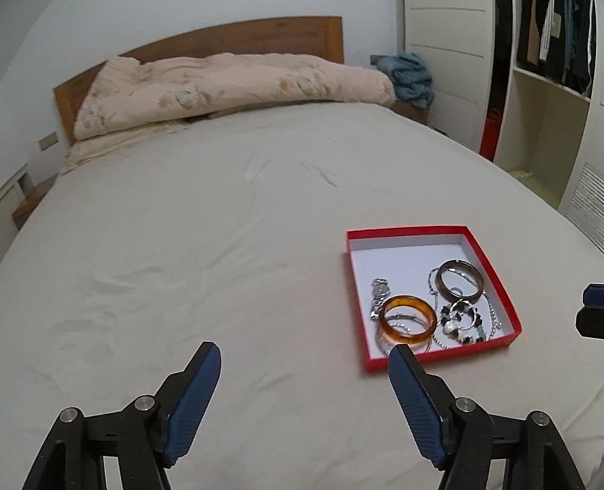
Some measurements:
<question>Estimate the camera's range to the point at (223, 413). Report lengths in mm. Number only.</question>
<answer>251</answer>
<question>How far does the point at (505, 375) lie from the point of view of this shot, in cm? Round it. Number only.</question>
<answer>25</answer>
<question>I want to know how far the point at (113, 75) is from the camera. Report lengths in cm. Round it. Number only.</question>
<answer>106</answer>
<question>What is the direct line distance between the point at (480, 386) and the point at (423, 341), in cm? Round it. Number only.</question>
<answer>9</answer>
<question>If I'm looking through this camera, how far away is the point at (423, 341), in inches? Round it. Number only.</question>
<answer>11</answer>
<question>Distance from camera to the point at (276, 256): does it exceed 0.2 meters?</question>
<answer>yep</answer>
